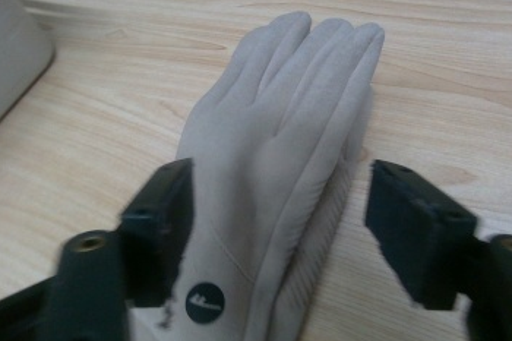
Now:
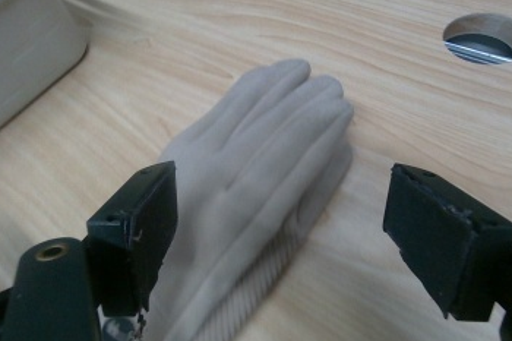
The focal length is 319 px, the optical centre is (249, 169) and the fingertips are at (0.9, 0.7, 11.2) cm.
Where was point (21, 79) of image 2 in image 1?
out of view
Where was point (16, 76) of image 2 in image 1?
out of view
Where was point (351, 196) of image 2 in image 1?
[382, 129]
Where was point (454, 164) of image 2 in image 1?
[466, 80]
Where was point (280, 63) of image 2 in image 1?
[281, 17]
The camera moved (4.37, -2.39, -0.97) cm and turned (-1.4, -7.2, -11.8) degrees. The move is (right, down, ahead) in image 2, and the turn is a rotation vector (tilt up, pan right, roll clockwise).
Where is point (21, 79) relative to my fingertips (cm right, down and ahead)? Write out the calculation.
In image 1: out of view, so can't triangulate
Depth ≈ 25.4 cm
Right of the camera ≈ -18.4 cm
Down from the camera ≈ -7.2 cm
Offset = (right, down, depth) - fingertips = (-18.4, -7.2, 25.4) - (0.9, 0.7, 11.2) = (-19.3, -7.9, 14.2) cm
Between the fingers? no
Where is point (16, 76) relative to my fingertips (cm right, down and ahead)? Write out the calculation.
In image 1: out of view, so can't triangulate
Depth ≈ 25.1 cm
Right of the camera ≈ -18.5 cm
Down from the camera ≈ -7.4 cm
Offset = (right, down, depth) - fingertips = (-18.5, -7.4, 25.1) - (0.9, 0.7, 11.2) = (-19.4, -8.1, 13.9) cm
Between the fingers? no
